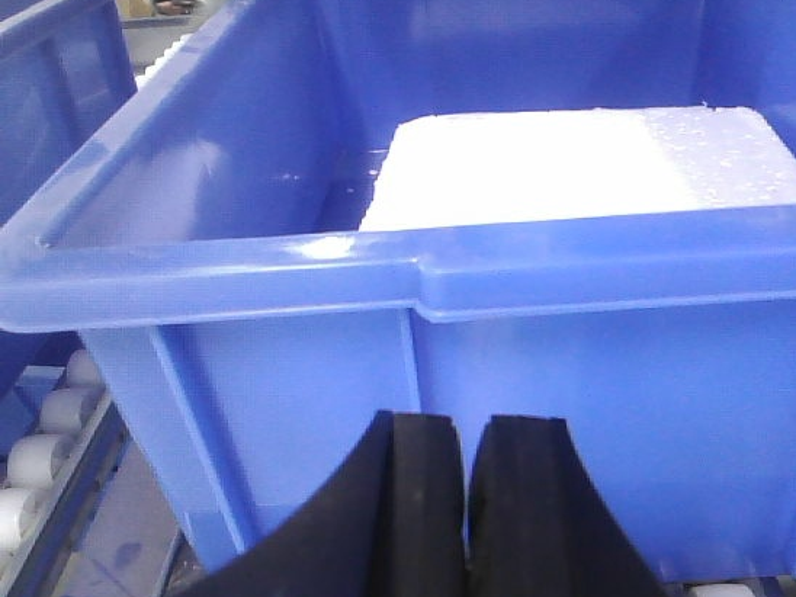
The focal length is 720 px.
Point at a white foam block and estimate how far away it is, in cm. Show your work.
Location: (541, 164)
Edges: (379, 175), (786, 149)
Size in pixels = √((786 - 379)² + (175 - 149)²) = 408 px
Actual size ≈ 23.5 cm
Depth = focal length × actual size / size in pixels = 720 × 23.5 / 408 = 41.5 cm
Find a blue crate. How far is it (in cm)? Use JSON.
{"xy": [731, 360], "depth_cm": 20.0}
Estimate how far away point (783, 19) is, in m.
0.454
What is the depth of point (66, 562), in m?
0.316
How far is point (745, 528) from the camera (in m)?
0.263
